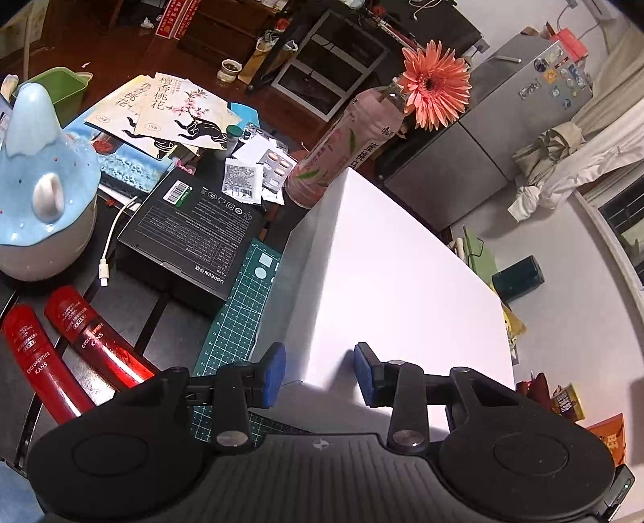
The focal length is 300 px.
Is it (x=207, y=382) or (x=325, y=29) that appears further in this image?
(x=325, y=29)

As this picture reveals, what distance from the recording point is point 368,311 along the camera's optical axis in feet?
0.635

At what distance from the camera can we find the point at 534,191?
1.170 m

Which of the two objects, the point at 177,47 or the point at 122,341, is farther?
the point at 177,47

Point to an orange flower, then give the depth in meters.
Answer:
[435, 85], 0.246 meters

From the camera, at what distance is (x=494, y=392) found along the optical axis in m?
0.078

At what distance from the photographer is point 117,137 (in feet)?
0.724

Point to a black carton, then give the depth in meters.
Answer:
(193, 233), 0.225 meters

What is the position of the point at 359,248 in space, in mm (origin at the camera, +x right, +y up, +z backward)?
(28, 24, -219)

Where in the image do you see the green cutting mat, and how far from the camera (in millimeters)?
[237, 314], 264 millimeters

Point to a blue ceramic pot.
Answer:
[40,181]

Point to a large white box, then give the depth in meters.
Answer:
(394,282), 0.227 meters

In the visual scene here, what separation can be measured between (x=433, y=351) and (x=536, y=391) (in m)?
0.653

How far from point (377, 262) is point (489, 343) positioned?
0.178 metres

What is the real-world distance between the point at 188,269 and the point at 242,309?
0.246 feet

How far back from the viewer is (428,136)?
1.429 meters

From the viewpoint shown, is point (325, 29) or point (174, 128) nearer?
point (174, 128)

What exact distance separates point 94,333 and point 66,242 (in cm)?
6.5

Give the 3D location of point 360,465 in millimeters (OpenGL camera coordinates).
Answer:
(8, -38, -53)

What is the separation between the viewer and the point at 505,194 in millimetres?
1470

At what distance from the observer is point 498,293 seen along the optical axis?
1174 mm

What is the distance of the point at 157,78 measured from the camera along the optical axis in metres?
0.269
